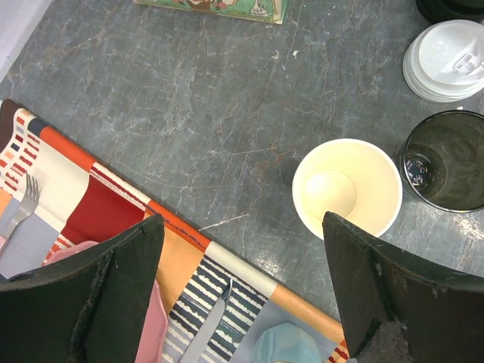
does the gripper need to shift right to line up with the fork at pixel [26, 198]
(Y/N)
N
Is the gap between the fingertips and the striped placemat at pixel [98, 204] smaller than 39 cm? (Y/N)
Y
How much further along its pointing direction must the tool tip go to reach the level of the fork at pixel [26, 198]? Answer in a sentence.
The approach depth from the fingertips to the fork at pixel [26, 198] is about 16.2 cm.
